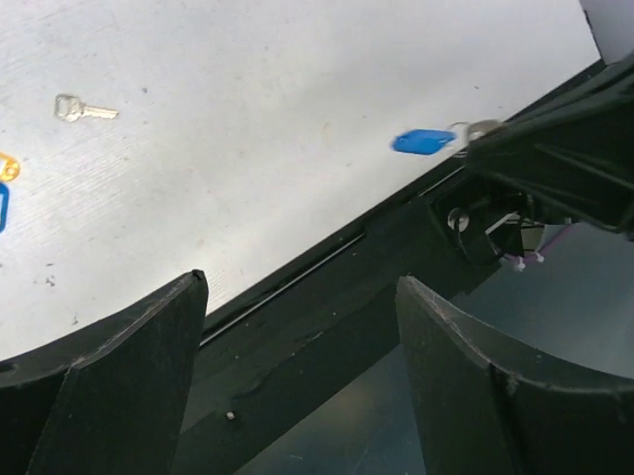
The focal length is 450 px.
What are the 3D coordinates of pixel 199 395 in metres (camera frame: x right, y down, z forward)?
(-0.119, 0.160, 0.454)

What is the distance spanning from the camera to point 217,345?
460 millimetres

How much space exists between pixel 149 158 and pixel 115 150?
0.030 m

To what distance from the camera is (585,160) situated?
0.208m

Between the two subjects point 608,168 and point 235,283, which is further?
point 235,283

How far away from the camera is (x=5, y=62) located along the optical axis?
38.5cm

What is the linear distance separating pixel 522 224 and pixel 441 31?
0.868 feet

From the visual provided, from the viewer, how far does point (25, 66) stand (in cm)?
39.1

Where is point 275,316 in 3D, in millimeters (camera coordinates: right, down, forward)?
(-44, 84, 480)

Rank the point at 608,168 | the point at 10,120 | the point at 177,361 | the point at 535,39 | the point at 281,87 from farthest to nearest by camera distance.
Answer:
1. the point at 535,39
2. the point at 281,87
3. the point at 10,120
4. the point at 608,168
5. the point at 177,361

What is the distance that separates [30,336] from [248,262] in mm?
210

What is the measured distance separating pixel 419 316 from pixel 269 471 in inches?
17.42

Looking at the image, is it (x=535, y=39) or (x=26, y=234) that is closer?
(x=26, y=234)

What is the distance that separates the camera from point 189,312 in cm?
13.2

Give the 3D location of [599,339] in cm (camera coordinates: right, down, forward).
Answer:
(41.1, 14.9, 65.1)

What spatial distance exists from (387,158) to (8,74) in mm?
380

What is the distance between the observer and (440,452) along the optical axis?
98 mm

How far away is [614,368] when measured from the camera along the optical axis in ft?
2.182

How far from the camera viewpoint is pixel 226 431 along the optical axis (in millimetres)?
464

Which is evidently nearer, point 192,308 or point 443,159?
point 192,308

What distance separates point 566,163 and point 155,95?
1.194 feet

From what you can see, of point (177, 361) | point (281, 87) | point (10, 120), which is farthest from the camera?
point (281, 87)

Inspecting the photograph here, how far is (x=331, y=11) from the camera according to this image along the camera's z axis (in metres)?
0.487
